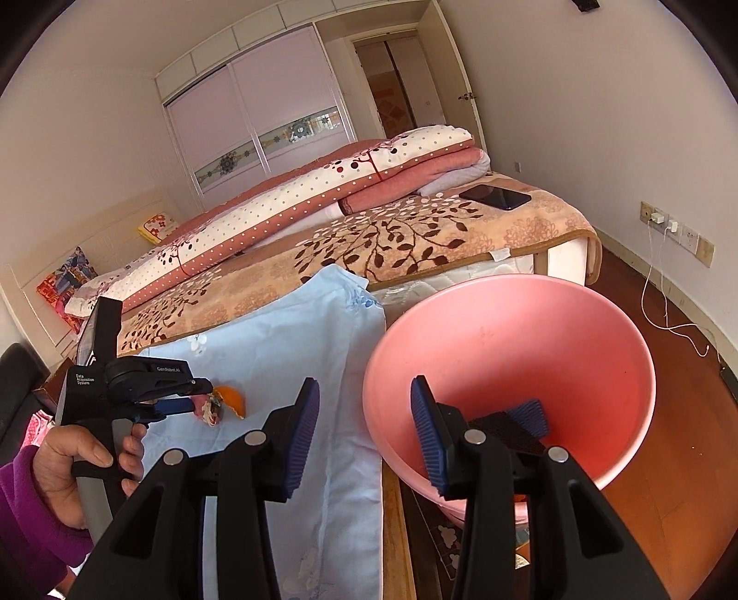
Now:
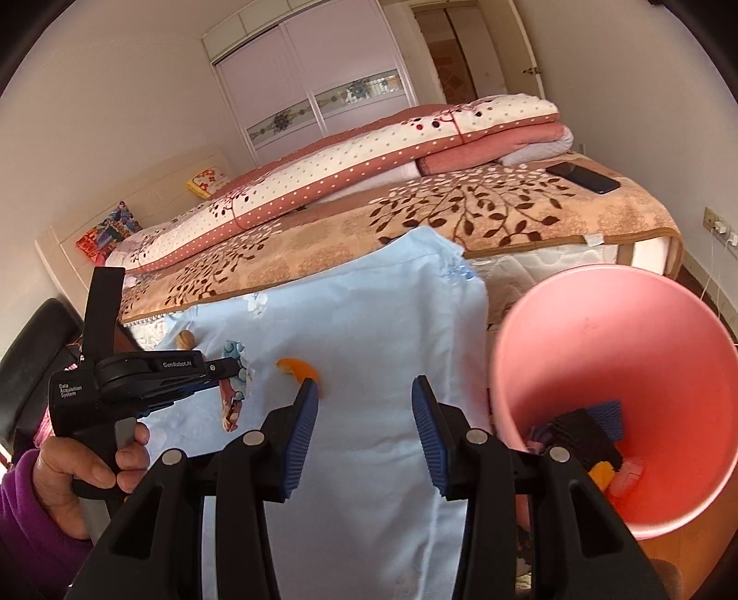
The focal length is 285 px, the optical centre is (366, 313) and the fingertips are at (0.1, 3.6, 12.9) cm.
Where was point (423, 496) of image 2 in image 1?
[318, 486]
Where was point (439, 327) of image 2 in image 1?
[341, 352]
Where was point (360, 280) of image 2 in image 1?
[281, 318]
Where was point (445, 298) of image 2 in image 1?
[348, 326]
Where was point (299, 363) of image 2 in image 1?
[230, 390]
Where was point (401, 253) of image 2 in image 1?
[314, 291]
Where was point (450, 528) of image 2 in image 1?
[338, 509]
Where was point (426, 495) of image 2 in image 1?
[320, 485]
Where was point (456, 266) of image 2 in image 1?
[357, 297]
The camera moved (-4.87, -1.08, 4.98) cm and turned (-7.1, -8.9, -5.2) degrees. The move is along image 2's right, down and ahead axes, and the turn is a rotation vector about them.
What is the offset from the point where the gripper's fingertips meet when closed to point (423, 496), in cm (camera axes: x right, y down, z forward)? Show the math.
In image 1: (318, 486)
Lens distortion: too large to triangulate
Depth ≈ 14.1 cm
Right of the camera ≈ 3.4 cm
Down from the camera ≈ 10.8 cm
From the fingertips = (right, down, depth) - fingertips = (3.4, 10.8, 14.1) - (0.1, 3.6, 12.9) = (3.3, 7.2, 1.2) cm
Between the fingers? no
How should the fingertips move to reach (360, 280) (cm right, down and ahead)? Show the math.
In image 1: (281, 318)
Lens distortion: too large to triangulate
Depth ≈ 34.8 cm
Right of the camera = (x - centre x) * depth / focal length = (360 - 366) * 34.8 / 285 = -0.7 cm
Down from the camera = (y - centre y) * depth / focal length = (280 - 313) * 34.8 / 285 = -4.0 cm
From the fingertips = (right, down, depth) - fingertips = (-0.7, -4.0, 34.8) - (0.1, 3.6, 12.9) = (-0.8, -7.6, 21.9) cm
Between the fingers? no
